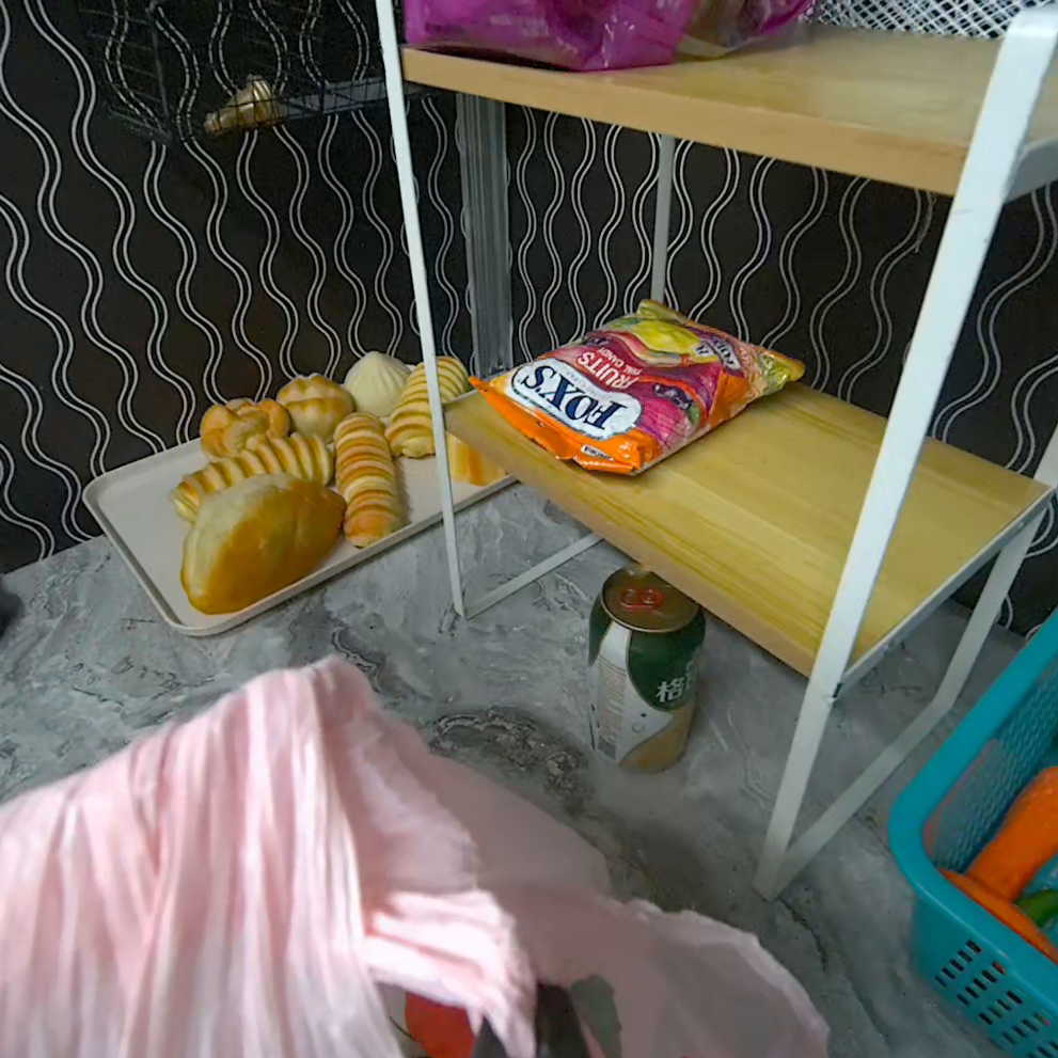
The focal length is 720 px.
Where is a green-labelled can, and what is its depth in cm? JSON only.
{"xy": [641, 678], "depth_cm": 39.2}
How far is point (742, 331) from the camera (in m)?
0.656
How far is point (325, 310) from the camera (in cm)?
75.4
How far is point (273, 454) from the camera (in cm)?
65.7
